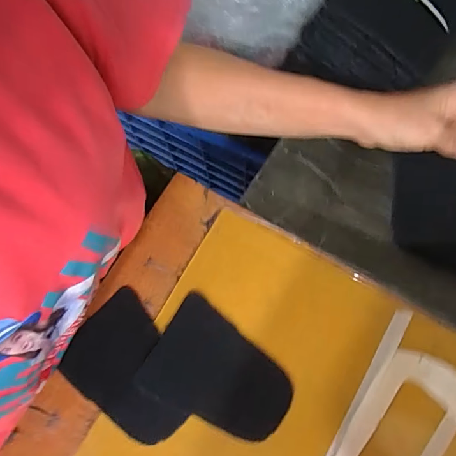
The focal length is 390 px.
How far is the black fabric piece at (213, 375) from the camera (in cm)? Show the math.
Edges: (161, 335), (286, 415)
Actual span ≈ 14.3 cm
Span in pixels = √((286 - 161)² + (415 - 335)²) = 148 px
Distance = focal length × actual span / span in pixels = 390 × 14.3 / 148 = 37.7 cm
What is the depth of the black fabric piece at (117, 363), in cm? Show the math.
Edges: (84, 322), (184, 422)
Actual span ≈ 13.7 cm
Span in pixels = √((184 - 84)² + (422 - 322)²) = 141 px
Distance = focal length × actual span / span in pixels = 390 × 13.7 / 141 = 37.9 cm
